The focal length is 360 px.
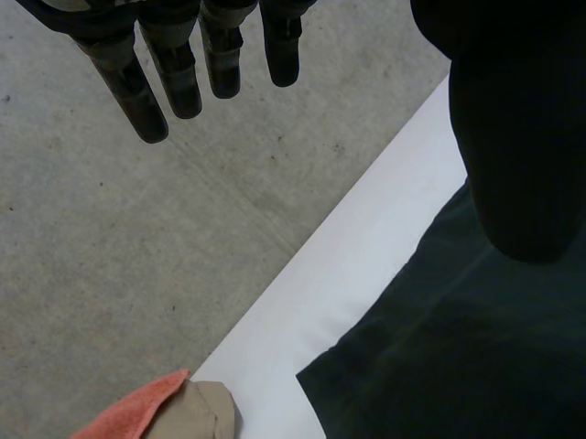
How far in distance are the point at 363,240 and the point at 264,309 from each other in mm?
206

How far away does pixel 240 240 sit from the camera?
2.090 feet

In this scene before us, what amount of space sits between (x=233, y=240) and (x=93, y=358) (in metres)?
0.282

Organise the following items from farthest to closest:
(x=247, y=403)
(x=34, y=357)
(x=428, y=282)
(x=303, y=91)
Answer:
1. (x=303, y=91)
2. (x=34, y=357)
3. (x=247, y=403)
4. (x=428, y=282)

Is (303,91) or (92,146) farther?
(303,91)

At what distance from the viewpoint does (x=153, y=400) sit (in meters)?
0.366

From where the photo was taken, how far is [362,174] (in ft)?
2.388

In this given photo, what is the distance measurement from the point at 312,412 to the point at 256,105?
1.701 feet

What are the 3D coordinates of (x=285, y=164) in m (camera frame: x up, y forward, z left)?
(0.109, 0.670, 0.016)

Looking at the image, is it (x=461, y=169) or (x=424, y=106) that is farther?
(x=424, y=106)

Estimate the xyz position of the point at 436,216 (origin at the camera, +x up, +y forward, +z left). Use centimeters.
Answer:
(0.7, 38.5, -15.3)

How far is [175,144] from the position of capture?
601 mm

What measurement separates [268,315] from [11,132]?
463 mm

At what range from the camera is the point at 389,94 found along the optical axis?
75.6cm

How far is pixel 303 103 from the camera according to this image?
0.686 m

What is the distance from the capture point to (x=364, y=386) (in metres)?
0.279

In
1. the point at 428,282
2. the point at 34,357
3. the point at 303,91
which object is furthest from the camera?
the point at 303,91

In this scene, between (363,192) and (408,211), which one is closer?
(408,211)

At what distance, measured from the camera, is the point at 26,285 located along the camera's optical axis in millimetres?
522

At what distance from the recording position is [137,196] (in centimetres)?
57.9

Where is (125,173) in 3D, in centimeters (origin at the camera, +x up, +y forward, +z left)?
(7.9, 57.3, 26.9)

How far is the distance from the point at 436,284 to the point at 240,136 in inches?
17.77

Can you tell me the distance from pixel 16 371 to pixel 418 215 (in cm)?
60.0
